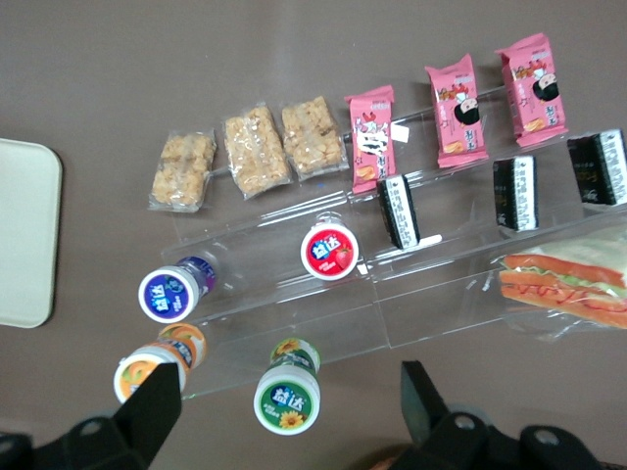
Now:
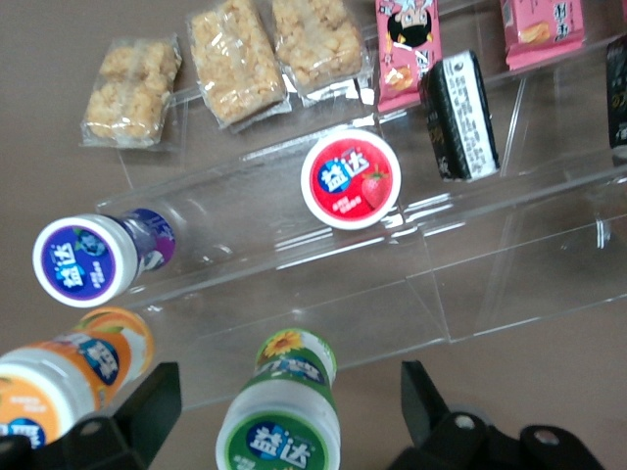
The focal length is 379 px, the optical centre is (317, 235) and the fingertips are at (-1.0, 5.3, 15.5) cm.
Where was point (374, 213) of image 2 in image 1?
[343, 272]
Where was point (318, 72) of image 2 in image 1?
[313, 166]
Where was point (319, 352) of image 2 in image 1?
[310, 352]
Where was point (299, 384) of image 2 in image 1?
[298, 367]
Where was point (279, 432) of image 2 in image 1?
[288, 391]
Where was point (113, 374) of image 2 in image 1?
[190, 362]
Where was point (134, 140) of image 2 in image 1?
[185, 206]
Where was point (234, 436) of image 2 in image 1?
[264, 393]
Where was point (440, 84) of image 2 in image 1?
[384, 193]
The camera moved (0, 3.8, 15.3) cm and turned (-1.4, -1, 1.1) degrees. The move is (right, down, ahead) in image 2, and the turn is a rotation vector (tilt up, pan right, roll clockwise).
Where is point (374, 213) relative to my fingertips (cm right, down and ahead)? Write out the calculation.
Match in image 1: (343, 272)
Lens distortion: small
With the camera's turn undone = (343, 272) rotated by (1.4, 1, -1.1) degrees = (350, 262)
Disparity in y = 262 - 213 = 49 px
Pixels from centre = 262 - 235 = 27 px
Depth = (focal length · move down - pixels from centre · move ahead) / disparity = (379 · 3.8 - 27 · 15.3) / 49 = (1440.2 - 413.1) / 49 = 1027.1 / 49 = 21.0 cm
Right of the camera = (x - centre x) · depth / focal length = (374 - 317) · 21.0 / 379 = 3.2 cm
Down from the camera = (y - centre y) · depth / focal length = (213 - 235) · 21.0 / 379 = -1.2 cm
Offset = (right, down, depth) - fingertips = (3.2, -1.2, 21.0) - (-1.0, 5.3, 15.5) = (4.2, -6.5, 5.5) cm
Between the fingers? no
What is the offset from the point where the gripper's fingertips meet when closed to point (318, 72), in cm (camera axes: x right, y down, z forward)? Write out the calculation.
Match in image 1: (313, 166)
Lens distortion: small
With the camera's turn undone = (313, 166) rotated by (1.4, 1, -1.1) degrees = (318, 156)
Disparity in y = 156 - 72 = 84 px
Pixels from centre = 156 - 235 = -79 px
Depth = (focal length · move down - pixels from centre · move ahead) / disparity = (379 · 3.8 - (-79) · 15.3) / 84 = (1440.2 - (-1208.7)) / 84 = 2648.9 / 84 = 31.5 cm
Right of the camera = (x - centre x) · depth / focal length = (318 - 317) · 31.5 / 379 = 0.1 cm
Down from the camera = (y - centre y) · depth / focal length = (72 - 235) · 31.5 / 379 = -13.5 cm
Offset = (right, down, depth) - fingertips = (0.1, -13.5, 31.5) - (-1.0, 5.3, 15.5) = (1.1, -18.8, 16.0) cm
Between the fingers? no
